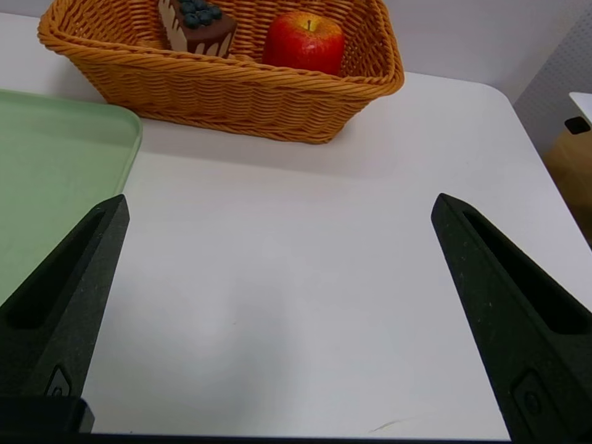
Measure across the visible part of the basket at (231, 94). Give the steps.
Actual span ≈ 26.5 cm
Edges: (81, 71), (402, 71)
Span in pixels = 402 - 81 = 321 px
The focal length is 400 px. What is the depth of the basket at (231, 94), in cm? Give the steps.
Depth = focal length · actual span / span in pixels = 400 · 26.5 / 321 = 33.0 cm
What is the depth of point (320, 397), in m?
0.241
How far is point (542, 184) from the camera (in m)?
0.399
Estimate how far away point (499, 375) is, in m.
0.091
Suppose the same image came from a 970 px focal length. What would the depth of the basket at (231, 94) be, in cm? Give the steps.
Depth = focal length · actual span / span in pixels = 970 · 26.5 / 321 = 80.1 cm
